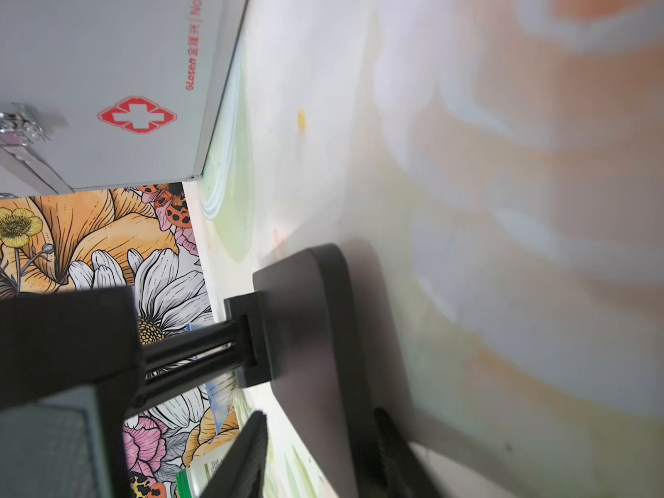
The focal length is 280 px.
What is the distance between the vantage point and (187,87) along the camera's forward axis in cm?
14.8

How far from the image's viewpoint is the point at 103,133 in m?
0.163

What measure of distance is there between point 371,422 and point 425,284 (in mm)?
34

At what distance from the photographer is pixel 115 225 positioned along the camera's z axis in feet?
1.552

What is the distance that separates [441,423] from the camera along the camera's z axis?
7.1cm

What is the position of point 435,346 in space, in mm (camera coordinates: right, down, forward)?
(25, 22, 68)

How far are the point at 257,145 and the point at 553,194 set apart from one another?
4.90 inches

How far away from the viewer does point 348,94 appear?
2.99 inches

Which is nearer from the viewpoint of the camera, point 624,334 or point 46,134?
point 624,334

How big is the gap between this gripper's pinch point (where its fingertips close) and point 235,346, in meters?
0.064

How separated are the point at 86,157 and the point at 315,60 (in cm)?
19.0

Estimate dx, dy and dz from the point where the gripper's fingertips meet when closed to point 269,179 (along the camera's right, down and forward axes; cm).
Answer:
(-2.6, -8.5, 4.2)

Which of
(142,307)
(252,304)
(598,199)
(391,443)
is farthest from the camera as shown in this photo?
(142,307)

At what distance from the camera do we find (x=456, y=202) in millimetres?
56

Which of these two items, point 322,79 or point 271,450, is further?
point 271,450

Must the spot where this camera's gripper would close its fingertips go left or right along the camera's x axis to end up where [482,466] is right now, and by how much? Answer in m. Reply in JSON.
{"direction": "right", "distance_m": 0.038}

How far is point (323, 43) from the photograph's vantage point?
0.081 metres

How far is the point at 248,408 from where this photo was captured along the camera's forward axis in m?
0.348

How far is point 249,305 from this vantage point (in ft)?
0.462

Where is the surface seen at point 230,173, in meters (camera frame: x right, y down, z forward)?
(-0.071, -0.048, 0.190)

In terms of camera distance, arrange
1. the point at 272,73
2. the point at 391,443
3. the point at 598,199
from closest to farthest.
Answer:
the point at 598,199, the point at 391,443, the point at 272,73

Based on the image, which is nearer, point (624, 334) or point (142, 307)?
point (624, 334)

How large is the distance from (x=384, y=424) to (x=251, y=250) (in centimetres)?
13.8

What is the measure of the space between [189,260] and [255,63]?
0.487 metres

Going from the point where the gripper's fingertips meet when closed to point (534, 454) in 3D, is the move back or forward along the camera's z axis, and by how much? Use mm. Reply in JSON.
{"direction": "back", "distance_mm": 40}

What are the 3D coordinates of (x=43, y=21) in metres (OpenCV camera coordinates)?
(-0.101, -0.074, 0.095)
